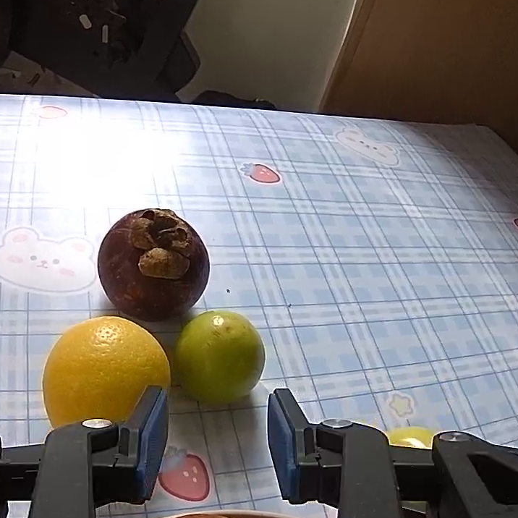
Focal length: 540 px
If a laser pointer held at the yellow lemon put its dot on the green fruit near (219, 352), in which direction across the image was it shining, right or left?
right

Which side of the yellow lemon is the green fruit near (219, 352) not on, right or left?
left

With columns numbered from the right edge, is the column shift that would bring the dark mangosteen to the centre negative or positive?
negative

